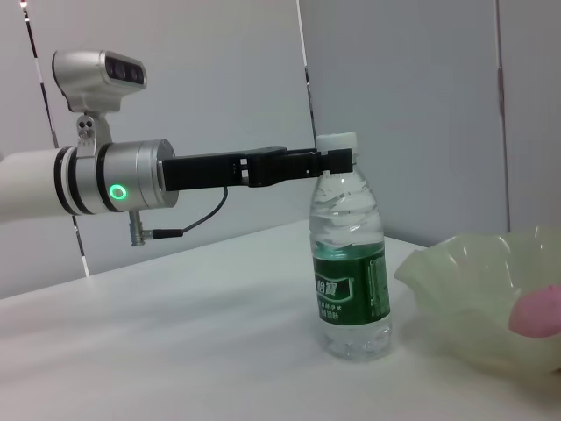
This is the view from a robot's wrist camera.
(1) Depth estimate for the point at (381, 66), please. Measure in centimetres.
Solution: The point at (381, 66) sits about 70.8 centimetres away.
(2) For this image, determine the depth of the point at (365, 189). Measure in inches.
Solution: That's 16.5 inches.
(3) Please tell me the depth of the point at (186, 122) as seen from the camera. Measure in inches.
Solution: Around 32.2 inches.
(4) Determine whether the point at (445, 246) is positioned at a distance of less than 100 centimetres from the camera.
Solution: Yes
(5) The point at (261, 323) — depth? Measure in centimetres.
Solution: It's about 53.2 centimetres away.
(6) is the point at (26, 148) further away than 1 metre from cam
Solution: No
